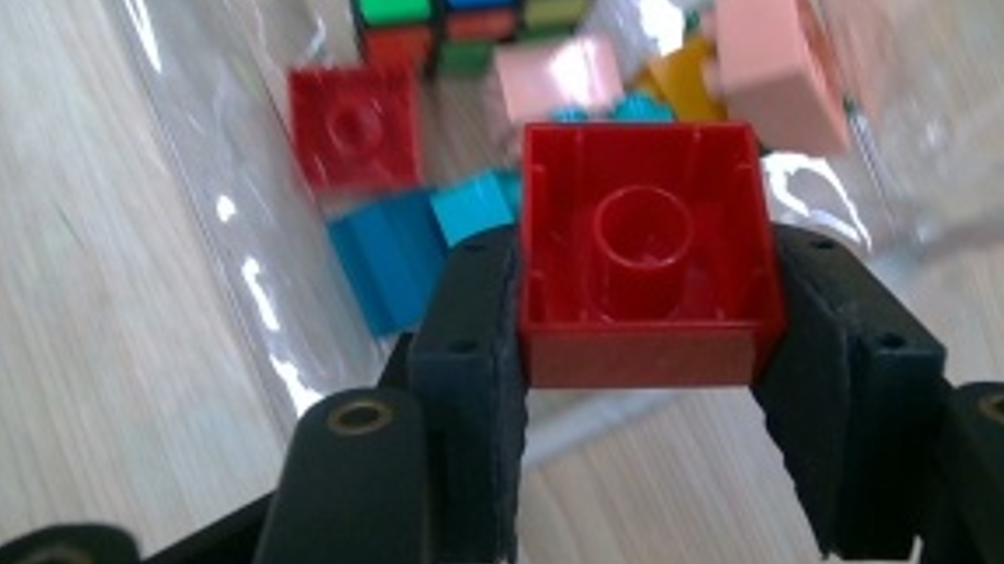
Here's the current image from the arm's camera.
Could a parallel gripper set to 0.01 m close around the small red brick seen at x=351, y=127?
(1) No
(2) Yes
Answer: 1
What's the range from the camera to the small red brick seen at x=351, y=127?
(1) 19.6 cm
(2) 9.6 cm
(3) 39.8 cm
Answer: 1
